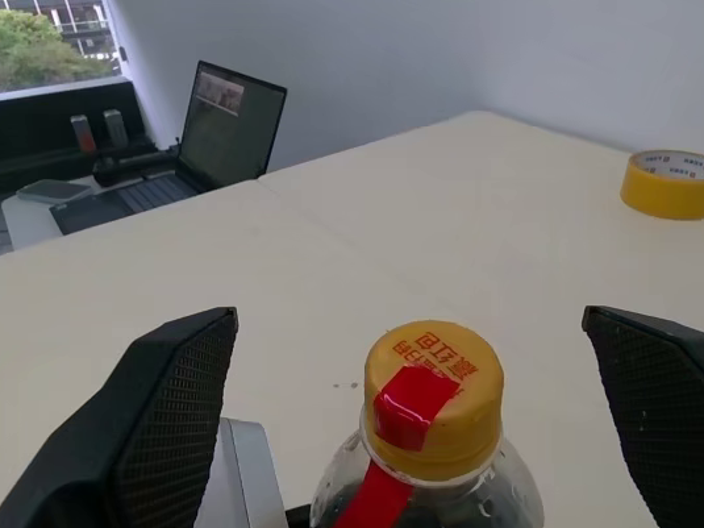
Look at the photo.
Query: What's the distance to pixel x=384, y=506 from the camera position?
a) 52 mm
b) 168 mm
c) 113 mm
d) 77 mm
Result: c)
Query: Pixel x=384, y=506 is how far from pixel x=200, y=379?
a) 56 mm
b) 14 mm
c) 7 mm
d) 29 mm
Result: a)
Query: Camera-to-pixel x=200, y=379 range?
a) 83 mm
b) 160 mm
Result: a)
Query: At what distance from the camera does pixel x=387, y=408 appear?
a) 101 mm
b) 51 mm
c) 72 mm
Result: a)
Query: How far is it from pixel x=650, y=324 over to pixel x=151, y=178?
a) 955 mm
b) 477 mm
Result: a)
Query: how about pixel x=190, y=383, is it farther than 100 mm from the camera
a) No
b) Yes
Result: a)
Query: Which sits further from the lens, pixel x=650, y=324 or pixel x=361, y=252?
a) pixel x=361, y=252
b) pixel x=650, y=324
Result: a)
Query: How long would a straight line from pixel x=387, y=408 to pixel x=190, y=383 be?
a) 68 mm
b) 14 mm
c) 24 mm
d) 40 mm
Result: d)
